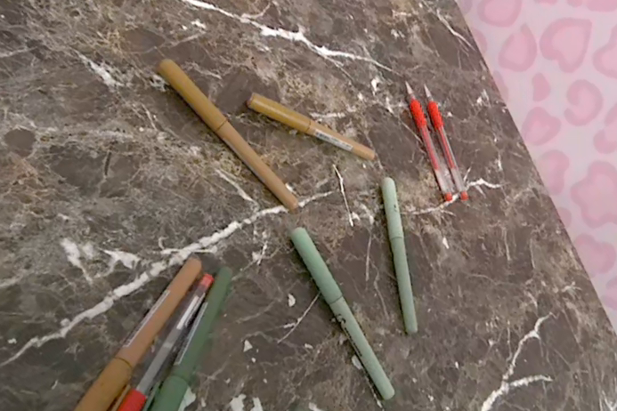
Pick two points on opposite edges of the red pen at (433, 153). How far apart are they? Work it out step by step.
Actual size: about 13.4 cm
Opposite edges: (406, 83), (452, 200)
Size in the image = sqrt((452 - 406)^2 + (200 - 83)^2) = 126 px
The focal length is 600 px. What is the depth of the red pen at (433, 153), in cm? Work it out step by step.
Depth = focal length * actual size / size in the image = 600 * 13.4 / 126 = 63.8 cm
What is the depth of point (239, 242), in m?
0.421
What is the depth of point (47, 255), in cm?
32.7
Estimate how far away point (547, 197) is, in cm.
82.3
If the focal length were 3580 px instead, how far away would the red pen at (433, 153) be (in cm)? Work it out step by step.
Depth = focal length * actual size / size in the image = 3580 * 13.4 / 126 = 380.7 cm
